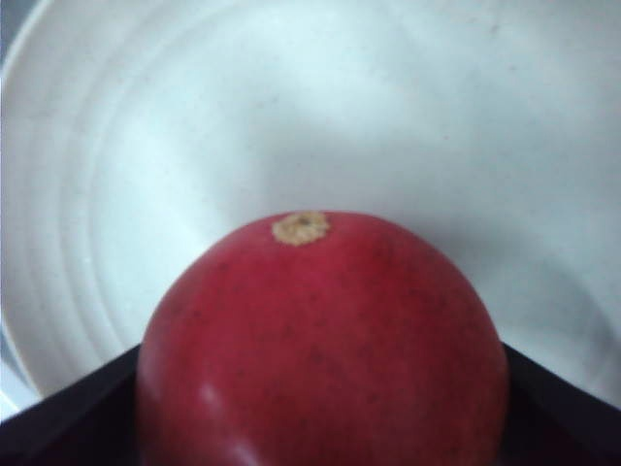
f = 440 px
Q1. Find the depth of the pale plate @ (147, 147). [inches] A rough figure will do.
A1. 5

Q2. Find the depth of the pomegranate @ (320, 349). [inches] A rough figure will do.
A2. 3

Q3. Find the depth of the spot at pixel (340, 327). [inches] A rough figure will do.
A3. 3

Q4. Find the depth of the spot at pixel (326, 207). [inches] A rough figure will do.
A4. 5

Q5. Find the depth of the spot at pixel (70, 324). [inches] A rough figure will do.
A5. 6

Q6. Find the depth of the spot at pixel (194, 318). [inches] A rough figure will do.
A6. 3

